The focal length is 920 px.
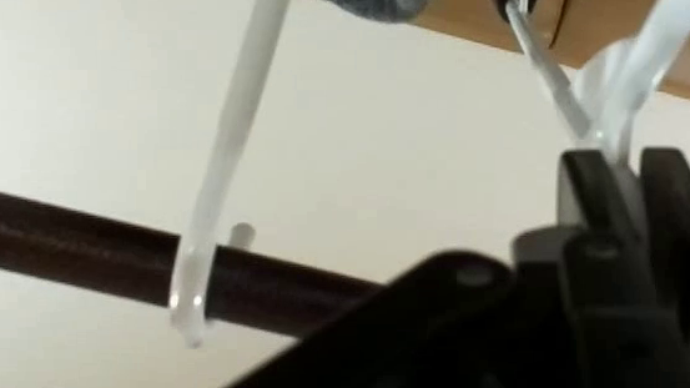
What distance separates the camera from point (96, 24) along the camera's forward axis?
6.561 feet

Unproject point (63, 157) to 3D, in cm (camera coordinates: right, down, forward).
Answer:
(-57.3, -7.9, 197.5)

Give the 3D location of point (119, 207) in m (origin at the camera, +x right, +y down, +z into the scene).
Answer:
(-0.457, 0.024, 1.965)

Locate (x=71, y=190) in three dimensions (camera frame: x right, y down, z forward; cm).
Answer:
(-55.2, -1.2, 196.8)

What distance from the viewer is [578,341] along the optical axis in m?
0.100

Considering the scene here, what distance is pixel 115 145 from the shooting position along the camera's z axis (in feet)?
6.487

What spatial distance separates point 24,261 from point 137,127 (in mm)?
1811

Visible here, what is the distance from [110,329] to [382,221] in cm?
58.3

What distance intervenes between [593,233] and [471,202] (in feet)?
5.966

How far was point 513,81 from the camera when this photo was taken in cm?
194.5

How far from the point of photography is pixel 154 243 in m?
0.214

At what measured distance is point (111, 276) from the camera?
212 mm

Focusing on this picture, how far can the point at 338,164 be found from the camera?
6.377ft

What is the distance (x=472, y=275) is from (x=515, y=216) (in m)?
1.850

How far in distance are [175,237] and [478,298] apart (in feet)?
0.367

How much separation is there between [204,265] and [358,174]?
1.744m

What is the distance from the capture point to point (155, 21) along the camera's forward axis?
1.998 m

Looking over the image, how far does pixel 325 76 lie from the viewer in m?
1.958
